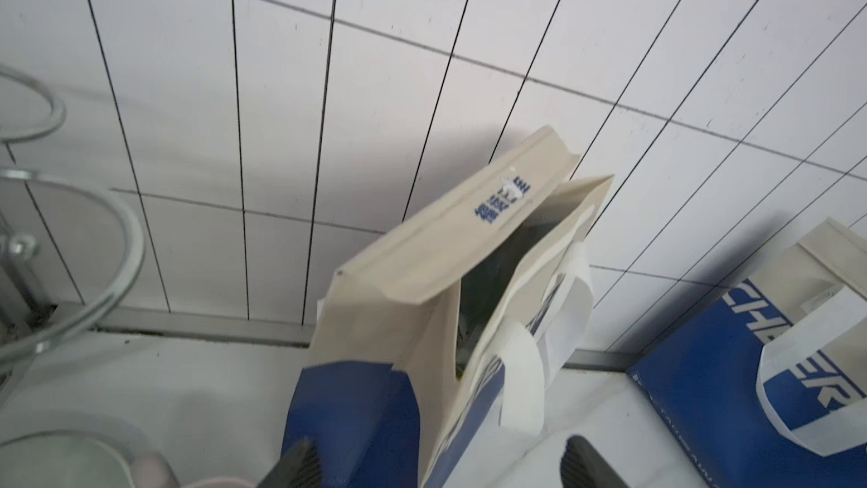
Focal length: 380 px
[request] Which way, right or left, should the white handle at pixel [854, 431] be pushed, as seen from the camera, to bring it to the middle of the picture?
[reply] left
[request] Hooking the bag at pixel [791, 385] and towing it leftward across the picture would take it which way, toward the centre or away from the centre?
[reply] toward the centre
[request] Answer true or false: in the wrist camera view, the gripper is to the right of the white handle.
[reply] false
